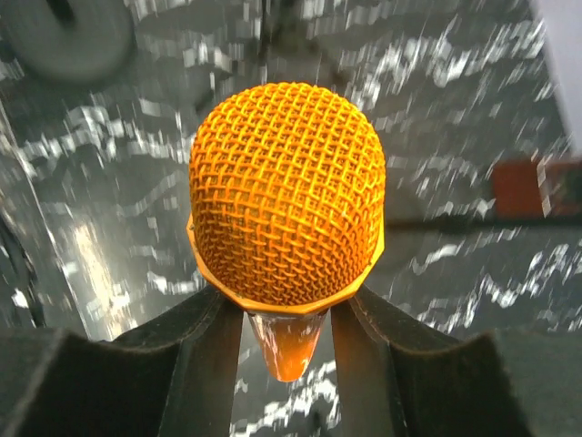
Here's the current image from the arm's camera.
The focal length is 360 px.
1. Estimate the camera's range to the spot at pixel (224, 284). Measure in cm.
8.8 cm
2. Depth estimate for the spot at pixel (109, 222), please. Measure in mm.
350 mm
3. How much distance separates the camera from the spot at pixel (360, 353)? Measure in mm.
81 mm
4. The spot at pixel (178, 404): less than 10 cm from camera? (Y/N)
Y
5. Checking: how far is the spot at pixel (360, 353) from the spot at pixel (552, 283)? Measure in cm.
58.5 cm
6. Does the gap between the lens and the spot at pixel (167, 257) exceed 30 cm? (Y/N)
Y
